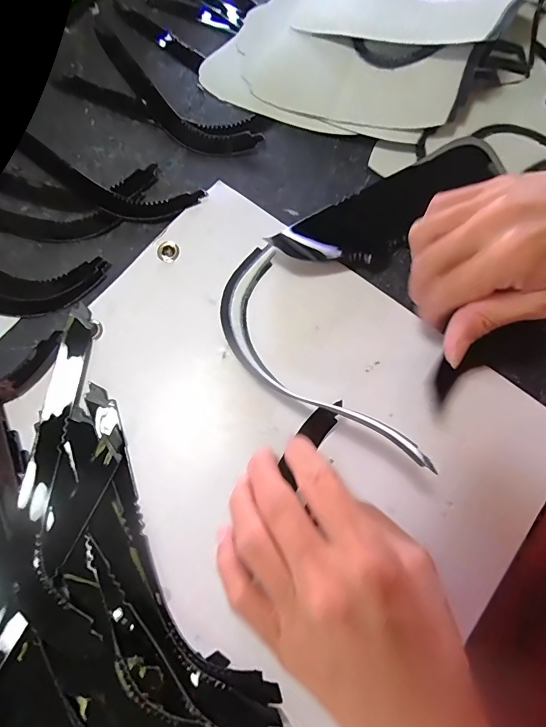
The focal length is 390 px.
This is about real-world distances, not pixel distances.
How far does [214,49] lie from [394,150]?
20.1 centimetres

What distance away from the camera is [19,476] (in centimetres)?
24.4

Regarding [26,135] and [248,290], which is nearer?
[248,290]

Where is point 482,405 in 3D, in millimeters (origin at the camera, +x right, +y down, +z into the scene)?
(137, 28, 258)

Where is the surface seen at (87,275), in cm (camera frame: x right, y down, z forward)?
(-13.5, -6.4, 28.8)

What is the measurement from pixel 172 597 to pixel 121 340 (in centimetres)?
16.6

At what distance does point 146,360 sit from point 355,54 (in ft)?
0.955

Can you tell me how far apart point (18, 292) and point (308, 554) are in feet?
0.885

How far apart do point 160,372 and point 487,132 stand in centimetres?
30.9

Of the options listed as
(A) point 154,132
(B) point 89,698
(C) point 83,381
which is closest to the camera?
(B) point 89,698

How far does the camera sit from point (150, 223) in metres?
0.304

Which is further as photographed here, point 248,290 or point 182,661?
point 248,290

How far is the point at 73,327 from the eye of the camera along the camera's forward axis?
0.274m

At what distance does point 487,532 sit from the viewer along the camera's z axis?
0.769ft

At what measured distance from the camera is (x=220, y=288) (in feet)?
0.928

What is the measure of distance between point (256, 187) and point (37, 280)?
0.590 ft

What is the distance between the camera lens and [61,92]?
1.158 ft

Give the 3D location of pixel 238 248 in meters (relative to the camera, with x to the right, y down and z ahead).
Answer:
(-0.026, -0.085, 0.293)

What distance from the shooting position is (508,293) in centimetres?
20.6

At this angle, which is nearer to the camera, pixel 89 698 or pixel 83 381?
pixel 89 698

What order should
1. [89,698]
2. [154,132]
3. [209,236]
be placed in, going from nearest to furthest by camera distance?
1. [89,698]
2. [209,236]
3. [154,132]

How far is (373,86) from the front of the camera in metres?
0.306

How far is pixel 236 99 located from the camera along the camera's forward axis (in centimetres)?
33.9
